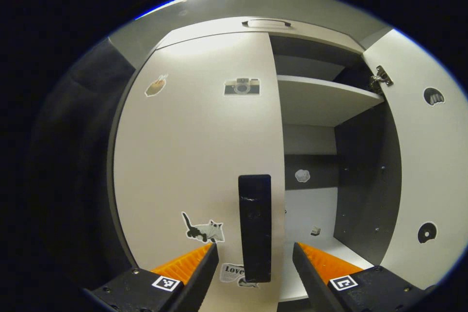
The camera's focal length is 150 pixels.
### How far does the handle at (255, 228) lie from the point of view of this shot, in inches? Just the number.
5.2

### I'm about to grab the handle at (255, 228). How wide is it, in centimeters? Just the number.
2.8

